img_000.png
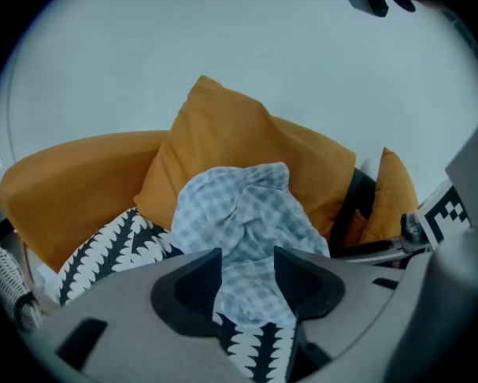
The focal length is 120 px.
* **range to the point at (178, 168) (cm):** 22.8
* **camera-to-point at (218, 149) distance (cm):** 23.1
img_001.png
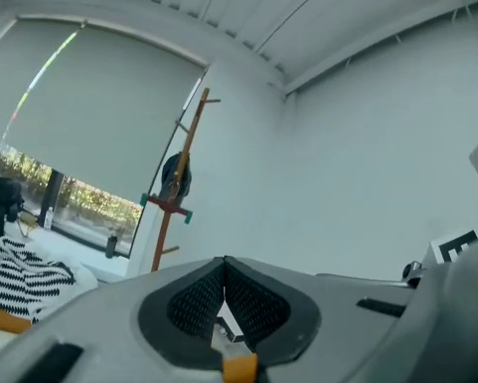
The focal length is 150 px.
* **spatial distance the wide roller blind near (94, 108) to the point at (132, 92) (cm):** 33.8
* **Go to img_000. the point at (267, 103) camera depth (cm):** 46.9
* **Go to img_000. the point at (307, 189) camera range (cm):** 23.0
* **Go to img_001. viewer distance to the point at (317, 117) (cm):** 134.2
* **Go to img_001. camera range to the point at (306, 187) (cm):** 125.2
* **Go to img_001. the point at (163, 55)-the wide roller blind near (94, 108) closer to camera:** wide roller blind near (94, 108)
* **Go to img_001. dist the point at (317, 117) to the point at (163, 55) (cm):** 162.5
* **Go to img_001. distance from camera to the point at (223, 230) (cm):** 122.8
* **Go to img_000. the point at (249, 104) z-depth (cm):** 23.1
